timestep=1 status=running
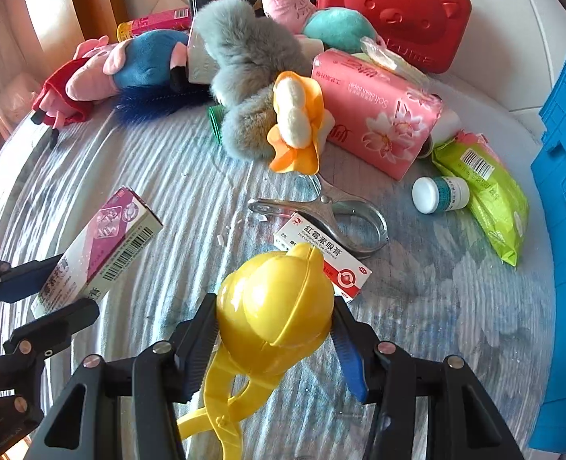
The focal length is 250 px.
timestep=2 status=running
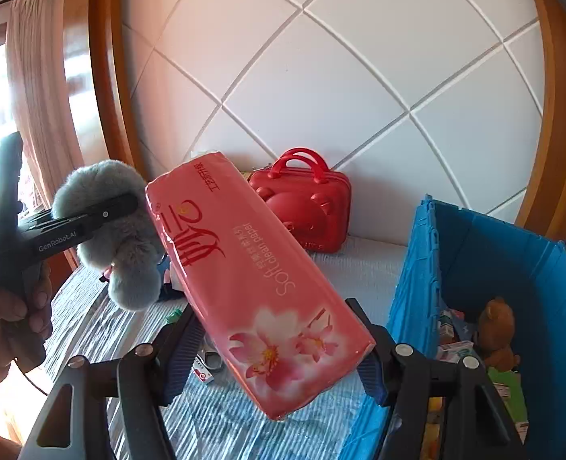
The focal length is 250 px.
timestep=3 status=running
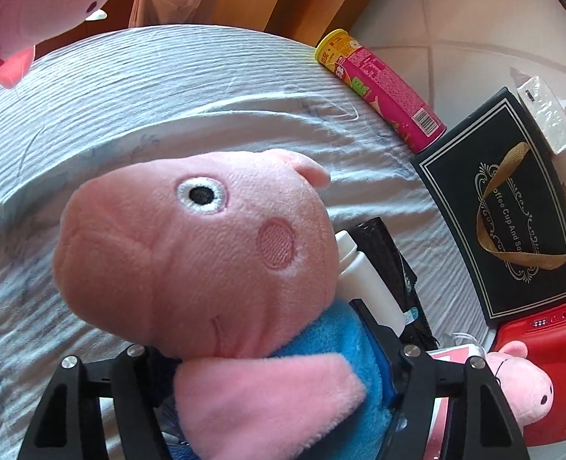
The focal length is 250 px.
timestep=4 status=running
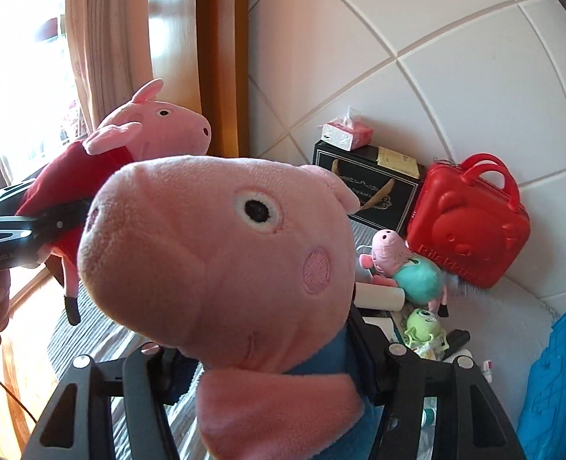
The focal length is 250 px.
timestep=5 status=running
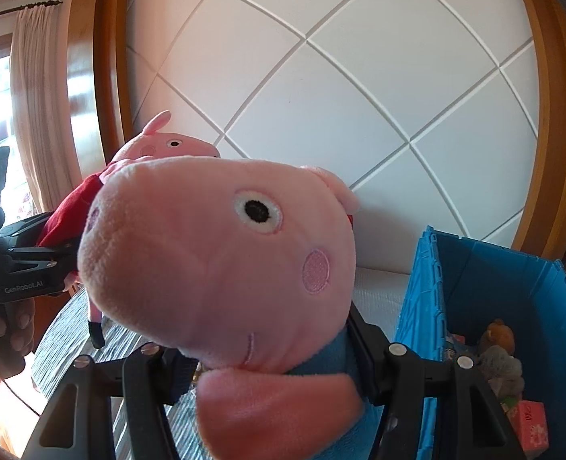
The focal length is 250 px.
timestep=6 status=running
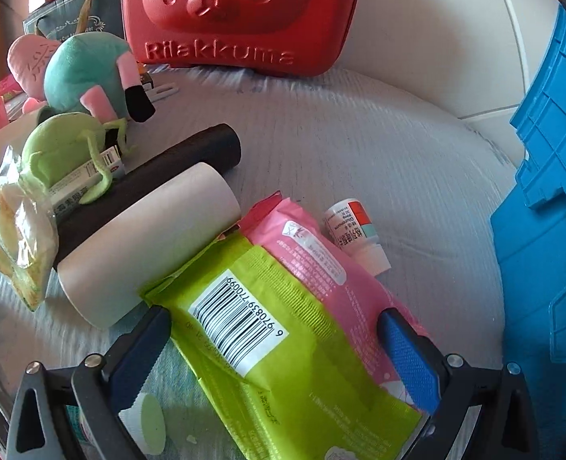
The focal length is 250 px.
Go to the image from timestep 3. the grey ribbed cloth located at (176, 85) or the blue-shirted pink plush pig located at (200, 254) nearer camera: The blue-shirted pink plush pig
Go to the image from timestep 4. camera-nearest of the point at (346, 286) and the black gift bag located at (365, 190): The point at (346, 286)
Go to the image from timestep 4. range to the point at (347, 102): 24.1 in
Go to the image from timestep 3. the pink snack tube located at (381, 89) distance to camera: 10.8 in
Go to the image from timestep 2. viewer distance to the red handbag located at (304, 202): 26.4 in
